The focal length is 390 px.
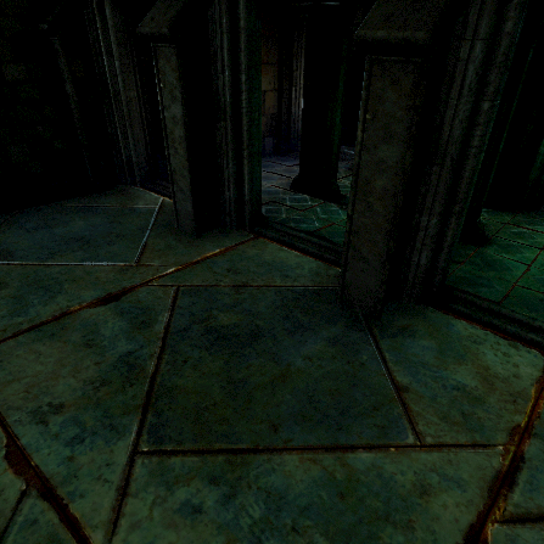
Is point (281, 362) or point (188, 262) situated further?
point (188, 262)

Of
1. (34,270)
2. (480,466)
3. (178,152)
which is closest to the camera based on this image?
(480,466)

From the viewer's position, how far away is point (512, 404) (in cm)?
324

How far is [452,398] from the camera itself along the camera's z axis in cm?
330

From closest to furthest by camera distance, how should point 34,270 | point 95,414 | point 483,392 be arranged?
1. point 95,414
2. point 483,392
3. point 34,270

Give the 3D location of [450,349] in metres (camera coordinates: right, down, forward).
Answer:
(1.86, 0.81, 3.89)

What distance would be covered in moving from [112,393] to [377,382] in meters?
2.36

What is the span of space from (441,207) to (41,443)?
4155 millimetres

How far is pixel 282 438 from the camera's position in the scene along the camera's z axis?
9.64ft

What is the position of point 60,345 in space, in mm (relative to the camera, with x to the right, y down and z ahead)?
(-2095, 741, 3930)

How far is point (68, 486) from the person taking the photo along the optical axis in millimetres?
2612

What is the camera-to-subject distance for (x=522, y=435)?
2957 mm

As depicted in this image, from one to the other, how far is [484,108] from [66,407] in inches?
178

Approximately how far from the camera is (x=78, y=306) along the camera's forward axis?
4533mm

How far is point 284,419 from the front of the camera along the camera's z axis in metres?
3.11

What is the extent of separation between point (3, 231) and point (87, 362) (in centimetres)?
381

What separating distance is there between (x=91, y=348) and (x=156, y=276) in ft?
4.80

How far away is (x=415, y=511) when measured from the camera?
7.94 feet

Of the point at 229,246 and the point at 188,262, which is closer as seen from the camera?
the point at 188,262

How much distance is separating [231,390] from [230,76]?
419 centimetres

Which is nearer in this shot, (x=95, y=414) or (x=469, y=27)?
(x=95, y=414)

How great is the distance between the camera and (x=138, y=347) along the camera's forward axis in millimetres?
3902

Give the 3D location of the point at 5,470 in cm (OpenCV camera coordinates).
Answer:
(-187, 140, 272)
